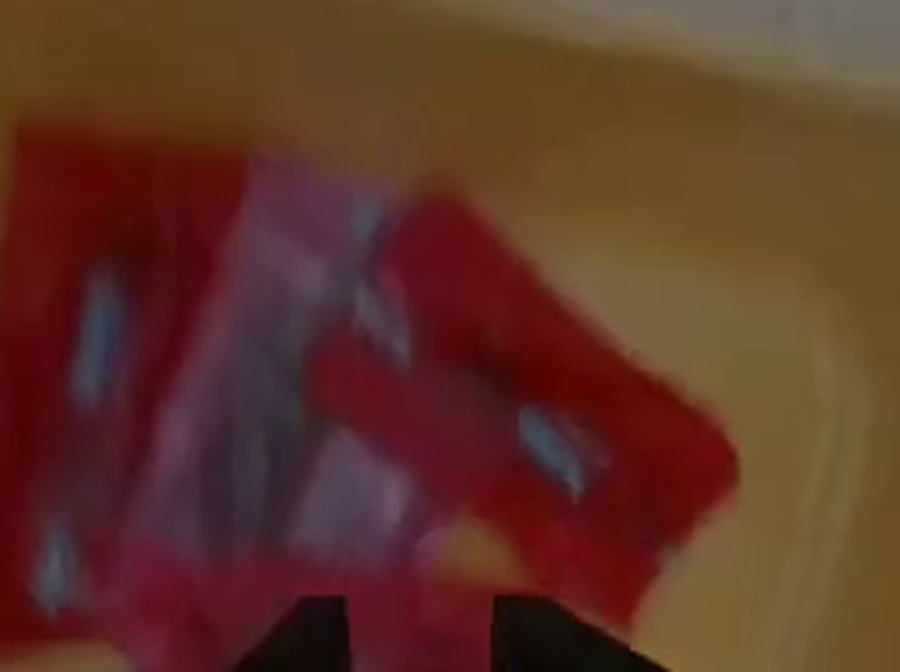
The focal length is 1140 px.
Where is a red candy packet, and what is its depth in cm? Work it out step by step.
Pixel: (478, 383)
Opposite edges: (376, 291), (680, 540)
Apparent size = sqrt((680 - 376)**2 + (540 - 291)**2) = 393 px
Real size ~ 9.9 cm
Depth = focal length * real size / apparent size = 1140 * 9.9 / 393 = 28.7 cm
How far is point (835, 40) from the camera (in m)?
0.28
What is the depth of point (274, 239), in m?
0.25
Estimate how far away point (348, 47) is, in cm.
18.3
